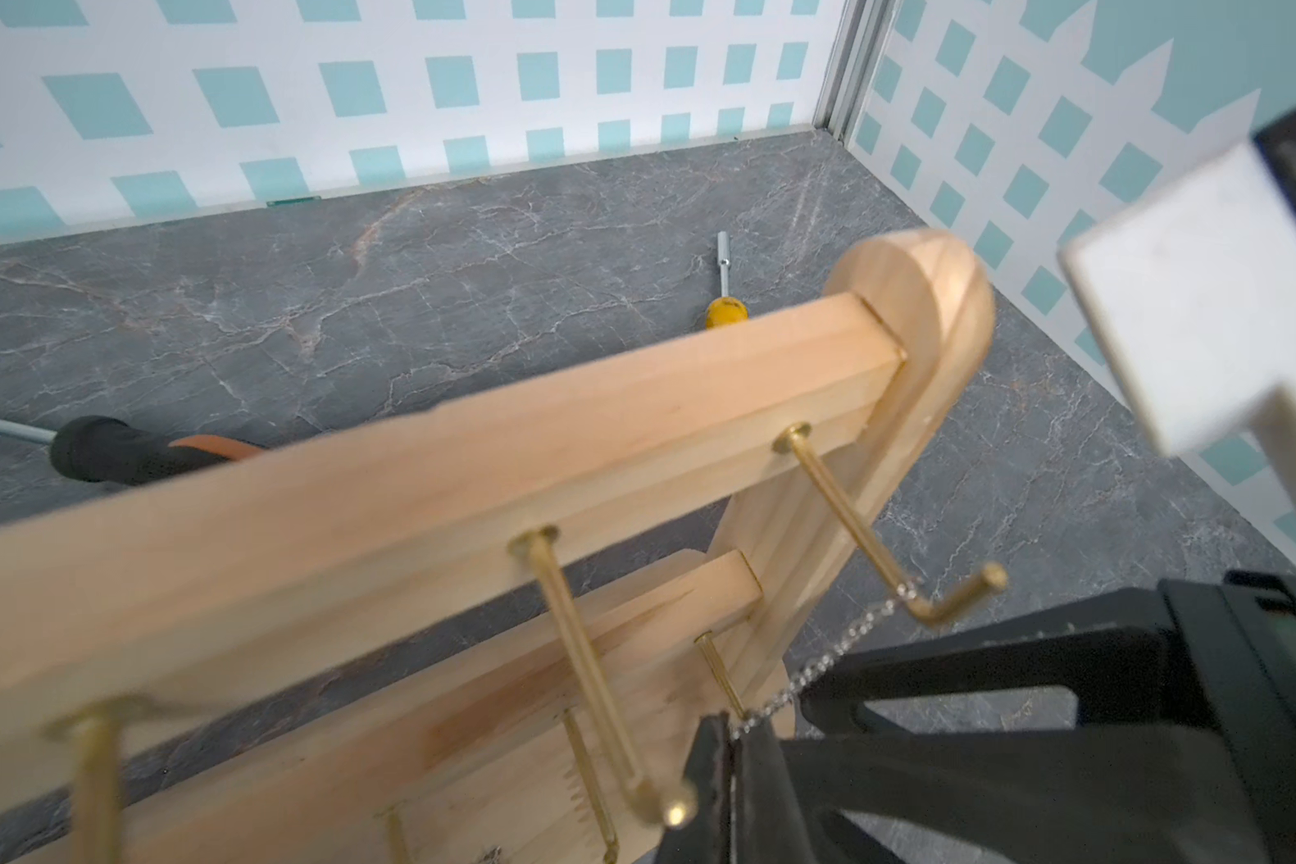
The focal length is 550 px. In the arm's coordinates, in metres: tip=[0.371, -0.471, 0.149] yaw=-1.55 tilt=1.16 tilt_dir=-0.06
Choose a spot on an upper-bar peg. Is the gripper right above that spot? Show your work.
Upper-bar peg: pixel (989, 583)
Going straight down, the gripper lands at: (663, 838)
Gap right in the picture ≈ 0.019 m
Gap up in the picture ≈ 0.007 m
Picture right, in the arm's axes = (cos(yaw), sin(yaw)) = (cos(-1.55), sin(-1.55)) = (0.021, -1.000)
Picture up, in the arm's axes = (-sin(yaw), cos(yaw)) = (1.000, 0.021)
Move = gap right × picture right + gap up × picture up = 0.019 × (0.021, -1.000) + 0.007 × (1.000, 0.021) = (0.007, -0.019) m
New position = tip + move = (0.371, -0.471) + (0.007, -0.019) = (0.378, -0.490) m
Distance to move = √(0.007² + (-0.019)²) = 0.02025 m
Lined up (within 0.02 m)? 0.02025 ≥ 0.02, so no
